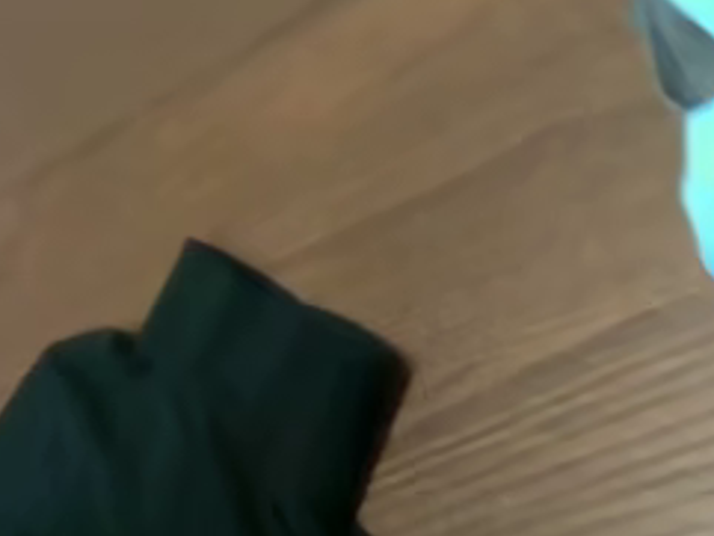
<question>I'd like the distance from the camera to the surface at [419, 170]. [inches]</question>
<answer>I'd estimate 19.1 inches.</answer>
<question>Estimate how far from the lens the surface at [620, 288] is. [inches]</question>
<answer>It's roughly 15.1 inches from the lens.</answer>
<question>Depth of the surface at [285, 478] from the viewer in inches?</question>
<answer>About 18.7 inches from the camera.</answer>
<question>camera to the surface at [679, 54] distance pls
[inches]</question>
<answer>Estimated at 12.0 inches.</answer>
<question>What depth does the camera see the surface at [528, 303] at in inches?</question>
<answer>The depth is 16.3 inches.</answer>
<question>Give me the depth of the surface at [555, 122]. [inches]</question>
<answer>The camera is 17.1 inches from the surface at [555, 122].</answer>
<question>The surface at [229, 202] — depth in inches?</question>
<answer>It's about 23.2 inches away.</answer>
